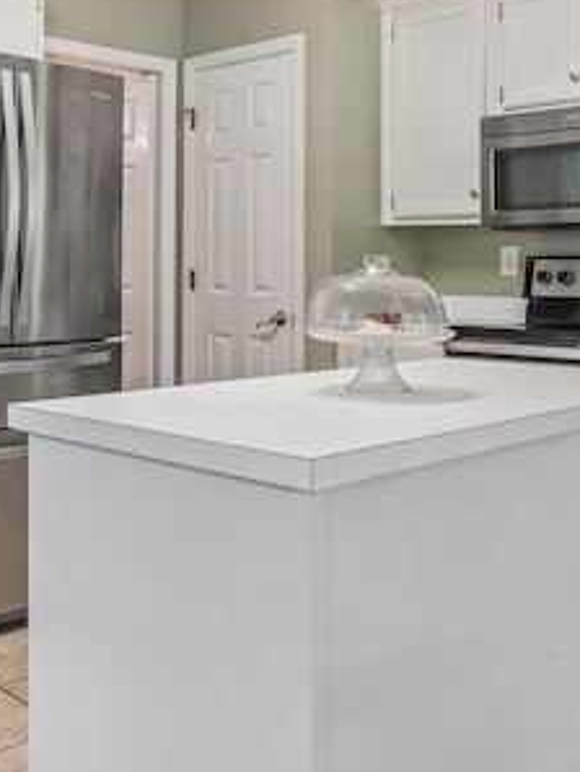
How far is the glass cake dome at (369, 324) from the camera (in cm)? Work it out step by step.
Endpoints: (325, 279), (406, 392)
Real size ≈ 23.8 cm
Size in pixels = √((406 - 325)² + (392 - 279)²) = 139 px
Focal length ≈ 1010 px
Depth = focal length × real size / size in pixels = 1010 × 23.8 / 139 = 172.9 cm
